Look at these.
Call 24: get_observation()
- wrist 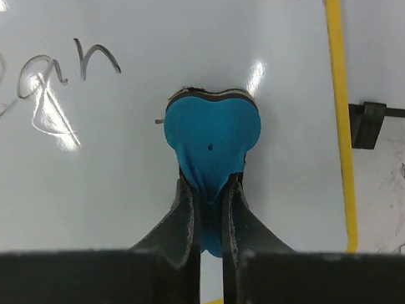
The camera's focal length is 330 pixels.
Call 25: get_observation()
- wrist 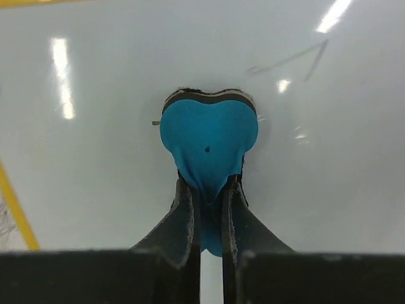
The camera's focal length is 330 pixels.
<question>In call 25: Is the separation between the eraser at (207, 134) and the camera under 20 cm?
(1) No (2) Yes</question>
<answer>2</answer>
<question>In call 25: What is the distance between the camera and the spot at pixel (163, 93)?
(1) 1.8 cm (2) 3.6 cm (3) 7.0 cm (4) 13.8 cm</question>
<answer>4</answer>
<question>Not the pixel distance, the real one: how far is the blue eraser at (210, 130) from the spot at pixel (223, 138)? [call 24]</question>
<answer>0.6 cm.</answer>
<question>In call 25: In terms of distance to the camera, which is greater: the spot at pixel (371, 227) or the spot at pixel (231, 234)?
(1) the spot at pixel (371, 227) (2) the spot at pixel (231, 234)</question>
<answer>1</answer>
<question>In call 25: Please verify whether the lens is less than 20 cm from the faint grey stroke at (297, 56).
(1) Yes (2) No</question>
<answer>1</answer>
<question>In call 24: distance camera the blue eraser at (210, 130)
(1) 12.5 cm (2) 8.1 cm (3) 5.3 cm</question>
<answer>1</answer>
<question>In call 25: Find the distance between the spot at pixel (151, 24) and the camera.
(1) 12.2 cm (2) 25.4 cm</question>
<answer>1</answer>
